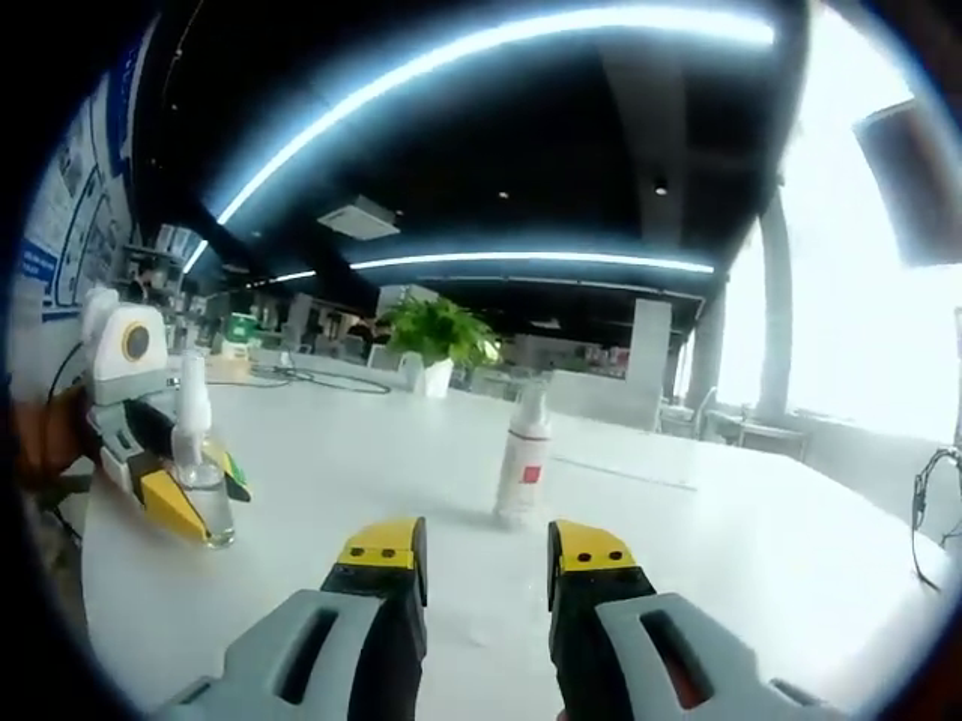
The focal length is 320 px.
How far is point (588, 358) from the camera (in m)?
5.043
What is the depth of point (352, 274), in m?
4.783
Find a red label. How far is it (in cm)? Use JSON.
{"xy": [531, 473], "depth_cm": 23.9}
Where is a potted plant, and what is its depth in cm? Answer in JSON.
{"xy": [436, 338], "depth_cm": 89.1}
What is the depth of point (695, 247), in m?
2.869
